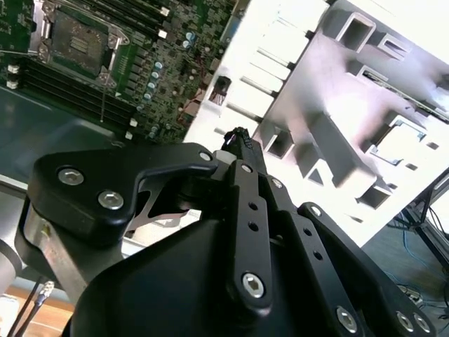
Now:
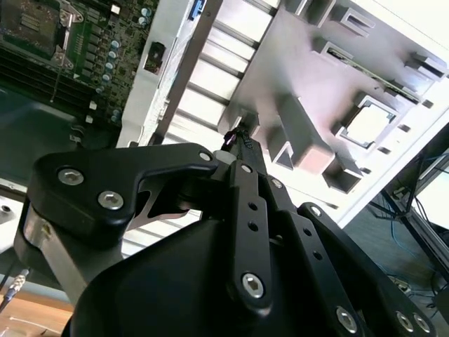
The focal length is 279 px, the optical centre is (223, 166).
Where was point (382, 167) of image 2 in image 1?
[408, 182]
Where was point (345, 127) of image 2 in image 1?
[375, 145]
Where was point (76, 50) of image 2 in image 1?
[120, 71]
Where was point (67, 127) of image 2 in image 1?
[107, 142]
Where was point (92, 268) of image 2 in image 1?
on the gripper
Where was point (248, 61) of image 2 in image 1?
[283, 81]
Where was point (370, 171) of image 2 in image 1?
[396, 187]
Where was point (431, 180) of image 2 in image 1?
[446, 189]
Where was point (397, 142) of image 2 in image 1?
[424, 158]
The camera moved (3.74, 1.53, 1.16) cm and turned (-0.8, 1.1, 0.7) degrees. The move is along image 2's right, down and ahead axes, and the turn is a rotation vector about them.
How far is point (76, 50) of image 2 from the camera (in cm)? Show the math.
In image 1: (120, 71)
Lens distortion: small
With the camera's turn undone = (120, 71) rotated by (0.8, -1.1, -0.7) degrees = (112, 67)
Shift in x = 112 - 76 = 36 px
Pixels from centre = 112 - 223 = -111 px
Depth = (focal length * move right - pixels from centre * move ahead) / shift = (279 * 3.74 - (-111) * 1.16) / 36 = (1043.46 - (-128.76)) / 36 = 1172.22 / 36 = 32.6 cm
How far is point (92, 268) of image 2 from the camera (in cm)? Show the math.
In image 1: it moves with the camera, so can't triangulate
Estimated depth ~ 6.9 cm
